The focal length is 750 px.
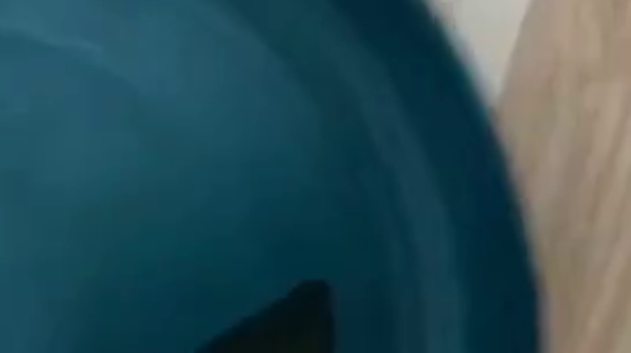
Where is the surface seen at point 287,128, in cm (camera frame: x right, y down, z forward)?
(-0.5, -0.9, 14.2)

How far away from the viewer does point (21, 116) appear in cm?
14.4

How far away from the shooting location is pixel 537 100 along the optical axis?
14.6 cm

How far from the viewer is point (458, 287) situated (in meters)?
0.139

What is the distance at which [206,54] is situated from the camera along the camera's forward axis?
0.142 metres

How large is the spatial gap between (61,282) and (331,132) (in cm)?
5.6

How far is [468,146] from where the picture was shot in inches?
5.42

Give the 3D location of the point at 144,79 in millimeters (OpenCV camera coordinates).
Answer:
(-30, -18, 143)

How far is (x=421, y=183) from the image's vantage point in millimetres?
140

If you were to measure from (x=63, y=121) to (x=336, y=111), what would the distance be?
49 millimetres

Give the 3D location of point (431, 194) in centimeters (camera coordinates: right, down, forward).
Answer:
(2.2, 0.4, 14.0)

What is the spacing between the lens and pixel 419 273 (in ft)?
0.462

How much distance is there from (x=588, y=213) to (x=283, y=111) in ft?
0.209

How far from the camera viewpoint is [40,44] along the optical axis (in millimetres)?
143

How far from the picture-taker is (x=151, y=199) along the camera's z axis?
0.143 metres

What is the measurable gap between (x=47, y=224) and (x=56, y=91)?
24 mm

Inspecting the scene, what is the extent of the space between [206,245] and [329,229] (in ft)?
0.074

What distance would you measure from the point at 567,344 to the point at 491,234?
0.099ft
